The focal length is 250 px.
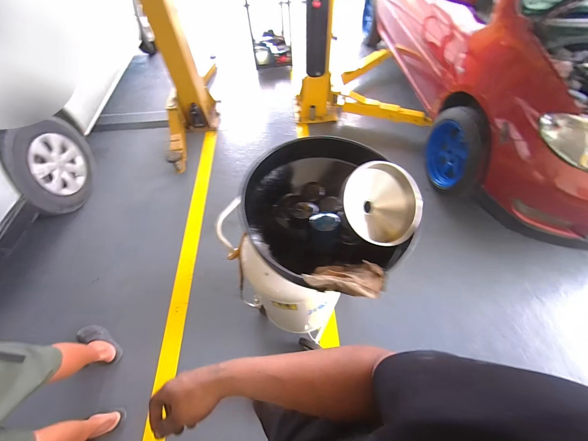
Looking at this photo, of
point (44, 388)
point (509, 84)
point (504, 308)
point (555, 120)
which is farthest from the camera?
point (509, 84)

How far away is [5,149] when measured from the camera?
131.9 cm

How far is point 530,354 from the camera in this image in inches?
46.96

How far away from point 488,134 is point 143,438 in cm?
234.6

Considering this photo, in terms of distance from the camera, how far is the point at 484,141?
1.510 m

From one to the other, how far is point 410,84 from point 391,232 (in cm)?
237.9

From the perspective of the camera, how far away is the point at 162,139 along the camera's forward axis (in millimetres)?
2034

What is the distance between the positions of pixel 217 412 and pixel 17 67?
81.40 inches

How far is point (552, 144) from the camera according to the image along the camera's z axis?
115.3cm

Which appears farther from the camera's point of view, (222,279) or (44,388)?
(222,279)

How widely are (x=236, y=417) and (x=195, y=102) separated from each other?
2199 mm

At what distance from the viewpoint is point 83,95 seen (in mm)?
1838

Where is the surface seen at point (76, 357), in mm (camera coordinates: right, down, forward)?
(-904, 571, 1057)

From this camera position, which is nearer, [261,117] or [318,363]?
[318,363]

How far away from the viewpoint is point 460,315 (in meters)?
1.379

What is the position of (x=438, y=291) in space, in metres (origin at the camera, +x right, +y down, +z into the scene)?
(0.867, 0.422, 1.523)

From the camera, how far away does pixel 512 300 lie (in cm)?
139.8

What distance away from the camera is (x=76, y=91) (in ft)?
5.844

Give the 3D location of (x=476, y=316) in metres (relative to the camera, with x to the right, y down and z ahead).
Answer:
(0.958, 0.505, 1.333)

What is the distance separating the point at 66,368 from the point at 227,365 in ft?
3.591

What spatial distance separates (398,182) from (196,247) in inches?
54.87

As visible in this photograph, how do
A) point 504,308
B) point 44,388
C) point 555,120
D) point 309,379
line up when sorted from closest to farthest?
point 309,379, point 44,388, point 555,120, point 504,308
